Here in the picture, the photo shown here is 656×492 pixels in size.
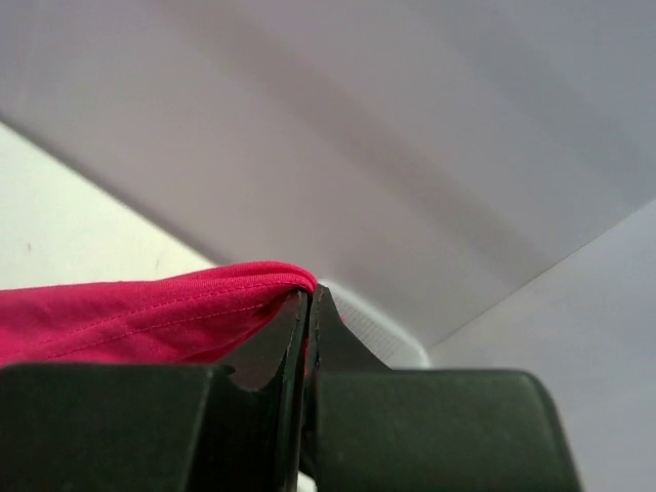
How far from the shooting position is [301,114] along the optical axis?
0.56 meters

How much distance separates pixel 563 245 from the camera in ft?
1.99

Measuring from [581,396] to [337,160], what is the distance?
0.43 m

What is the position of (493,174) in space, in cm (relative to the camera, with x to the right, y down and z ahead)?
(23.4, -11.0, 56.6)

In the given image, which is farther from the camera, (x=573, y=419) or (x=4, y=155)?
(x=4, y=155)

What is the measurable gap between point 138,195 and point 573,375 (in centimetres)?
70.3

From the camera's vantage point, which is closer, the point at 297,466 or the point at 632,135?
the point at 297,466

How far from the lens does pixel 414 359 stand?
0.74 metres

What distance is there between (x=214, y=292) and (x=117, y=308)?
0.134 ft

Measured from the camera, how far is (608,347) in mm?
473

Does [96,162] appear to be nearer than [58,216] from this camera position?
No

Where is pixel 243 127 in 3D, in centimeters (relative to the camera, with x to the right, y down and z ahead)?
(-12.5, -18.3, 58.8)

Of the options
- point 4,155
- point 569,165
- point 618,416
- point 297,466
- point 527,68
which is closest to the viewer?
point 297,466

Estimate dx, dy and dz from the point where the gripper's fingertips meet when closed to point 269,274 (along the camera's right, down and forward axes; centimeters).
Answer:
(-1.5, -0.9, -0.6)

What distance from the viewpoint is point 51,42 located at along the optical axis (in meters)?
0.56

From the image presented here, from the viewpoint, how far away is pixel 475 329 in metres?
0.69

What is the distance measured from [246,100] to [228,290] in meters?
0.49

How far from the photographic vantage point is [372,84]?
52.6cm

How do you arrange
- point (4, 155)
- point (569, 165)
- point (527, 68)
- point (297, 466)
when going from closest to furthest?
point (297, 466), point (527, 68), point (569, 165), point (4, 155)

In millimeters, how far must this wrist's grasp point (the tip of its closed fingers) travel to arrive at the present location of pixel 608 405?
451

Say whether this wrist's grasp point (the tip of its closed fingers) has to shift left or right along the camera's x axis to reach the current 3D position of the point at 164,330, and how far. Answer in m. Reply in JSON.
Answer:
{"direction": "left", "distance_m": 0.054}

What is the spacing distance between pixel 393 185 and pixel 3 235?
53.7cm

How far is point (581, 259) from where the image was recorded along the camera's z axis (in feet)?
1.92

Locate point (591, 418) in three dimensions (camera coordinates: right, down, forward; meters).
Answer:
(0.293, 0.185, 0.442)

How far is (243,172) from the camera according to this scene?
2.064ft

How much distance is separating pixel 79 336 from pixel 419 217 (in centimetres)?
53.5

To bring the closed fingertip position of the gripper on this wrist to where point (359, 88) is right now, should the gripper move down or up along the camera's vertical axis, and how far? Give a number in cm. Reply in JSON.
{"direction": "up", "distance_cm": 23.4}
